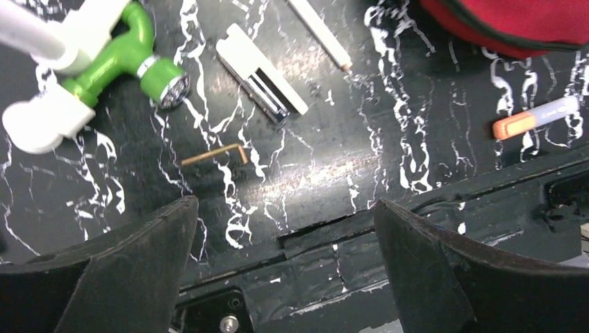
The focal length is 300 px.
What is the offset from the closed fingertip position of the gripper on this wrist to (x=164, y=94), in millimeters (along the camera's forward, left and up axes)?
(102, 102, 81)

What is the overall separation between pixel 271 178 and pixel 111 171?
0.15 m

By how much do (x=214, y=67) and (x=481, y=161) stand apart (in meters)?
0.33

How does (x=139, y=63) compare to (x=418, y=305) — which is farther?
(x=139, y=63)

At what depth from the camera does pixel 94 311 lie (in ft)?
0.23

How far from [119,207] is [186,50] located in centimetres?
16.5

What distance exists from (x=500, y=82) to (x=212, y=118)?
341 mm

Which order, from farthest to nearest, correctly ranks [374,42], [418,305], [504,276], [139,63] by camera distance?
[374,42] → [139,63] → [418,305] → [504,276]

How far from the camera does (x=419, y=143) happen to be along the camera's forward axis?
346 millimetres

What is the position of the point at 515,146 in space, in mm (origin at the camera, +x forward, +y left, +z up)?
(374, -285, 30)

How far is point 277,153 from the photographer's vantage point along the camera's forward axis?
1.031ft

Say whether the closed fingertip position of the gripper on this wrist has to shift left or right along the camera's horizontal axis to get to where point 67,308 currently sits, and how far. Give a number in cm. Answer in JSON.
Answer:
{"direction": "left", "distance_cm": 4.5}

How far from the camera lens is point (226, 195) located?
0.31 meters

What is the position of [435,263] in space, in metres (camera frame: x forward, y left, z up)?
(0.088, -0.044, -0.028)

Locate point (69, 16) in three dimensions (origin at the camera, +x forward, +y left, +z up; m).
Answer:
(0.240, 0.177, 0.123)

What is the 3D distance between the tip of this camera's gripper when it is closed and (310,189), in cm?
17.8

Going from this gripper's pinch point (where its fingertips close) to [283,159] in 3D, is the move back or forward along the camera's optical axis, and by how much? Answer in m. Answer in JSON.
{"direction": "forward", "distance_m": 0.167}

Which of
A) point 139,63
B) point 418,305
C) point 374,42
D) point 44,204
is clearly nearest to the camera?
point 418,305

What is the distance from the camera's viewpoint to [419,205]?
0.36 m

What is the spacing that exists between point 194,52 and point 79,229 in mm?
202

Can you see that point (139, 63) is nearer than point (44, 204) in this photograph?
Yes

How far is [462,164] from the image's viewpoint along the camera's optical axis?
361mm

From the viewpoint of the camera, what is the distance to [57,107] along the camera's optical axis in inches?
9.13

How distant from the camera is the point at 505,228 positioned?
38.7 cm

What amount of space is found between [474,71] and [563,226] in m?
0.25

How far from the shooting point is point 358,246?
34.7cm

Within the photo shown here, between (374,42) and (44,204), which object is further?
(374,42)
